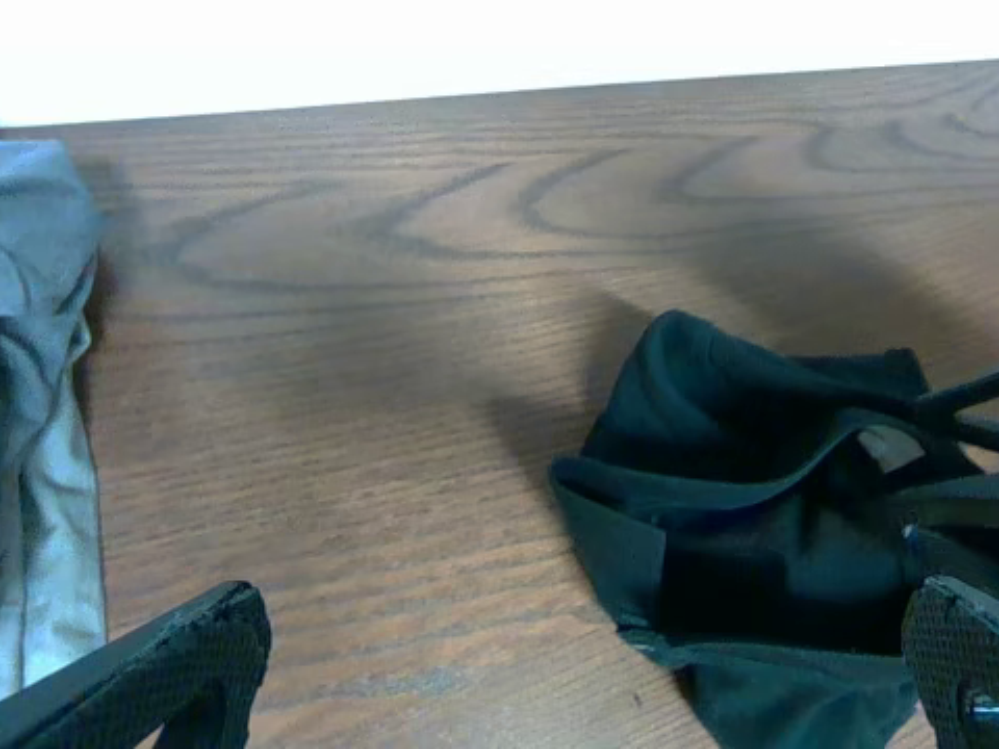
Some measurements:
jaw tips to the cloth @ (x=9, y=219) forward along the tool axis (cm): 18.9
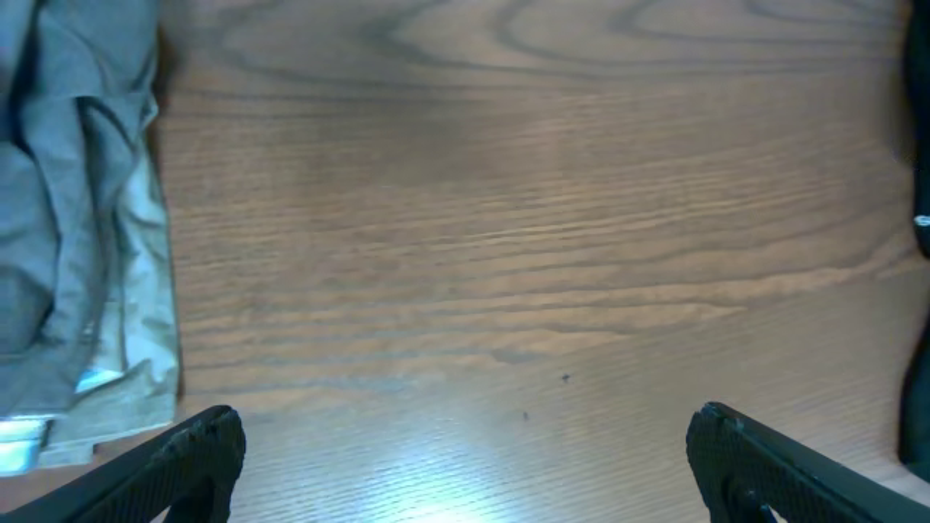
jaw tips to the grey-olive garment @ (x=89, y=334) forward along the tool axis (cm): 12.4
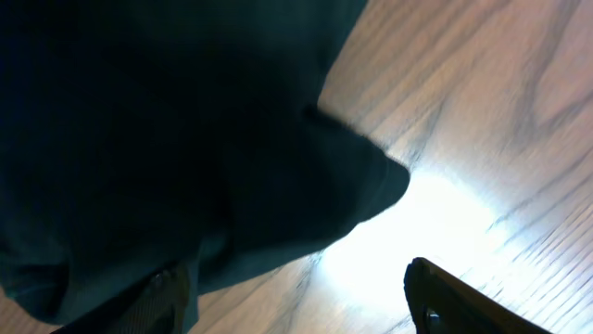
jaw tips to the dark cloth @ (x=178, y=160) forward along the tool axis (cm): 5.0
